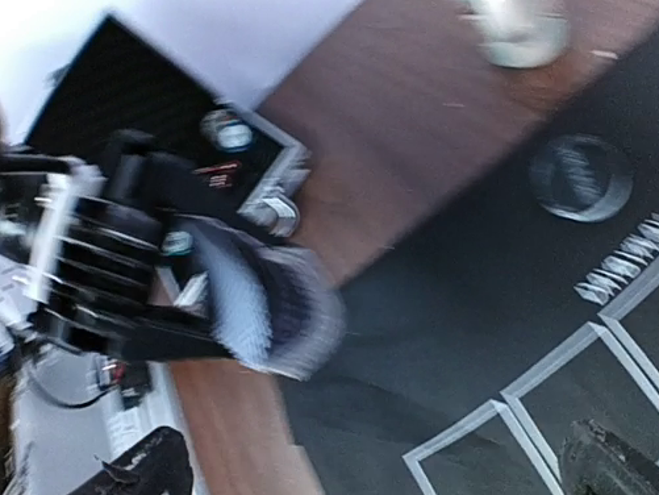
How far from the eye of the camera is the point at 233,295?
175 millimetres

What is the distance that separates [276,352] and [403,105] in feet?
1.036

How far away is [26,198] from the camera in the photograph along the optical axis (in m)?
0.168

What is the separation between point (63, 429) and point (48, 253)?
618 mm

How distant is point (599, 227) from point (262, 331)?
0.730 ft

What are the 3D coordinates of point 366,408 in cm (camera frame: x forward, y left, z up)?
(30.4, -2.5, -11.5)

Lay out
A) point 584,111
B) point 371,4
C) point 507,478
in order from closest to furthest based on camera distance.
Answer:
point 507,478, point 584,111, point 371,4

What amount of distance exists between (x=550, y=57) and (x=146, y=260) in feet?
1.120

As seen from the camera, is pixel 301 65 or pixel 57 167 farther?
pixel 301 65

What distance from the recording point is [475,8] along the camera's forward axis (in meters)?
0.293

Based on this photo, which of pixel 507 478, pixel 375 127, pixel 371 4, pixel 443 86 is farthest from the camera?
pixel 371 4

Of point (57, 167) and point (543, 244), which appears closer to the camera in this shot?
point (57, 167)

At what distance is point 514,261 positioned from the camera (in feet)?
0.923

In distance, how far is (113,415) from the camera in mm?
512

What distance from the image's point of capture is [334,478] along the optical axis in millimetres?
296

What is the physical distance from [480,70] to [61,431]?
30.49 inches

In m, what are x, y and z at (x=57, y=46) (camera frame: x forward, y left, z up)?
(0.465, 0.359, 0.249)

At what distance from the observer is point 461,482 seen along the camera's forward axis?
0.806 feet

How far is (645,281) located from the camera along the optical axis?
0.221 m

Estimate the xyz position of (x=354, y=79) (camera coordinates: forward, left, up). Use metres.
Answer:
(0.474, -0.026, 0.187)

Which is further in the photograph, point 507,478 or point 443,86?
point 443,86

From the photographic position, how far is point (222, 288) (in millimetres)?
181

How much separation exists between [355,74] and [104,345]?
1.329 feet
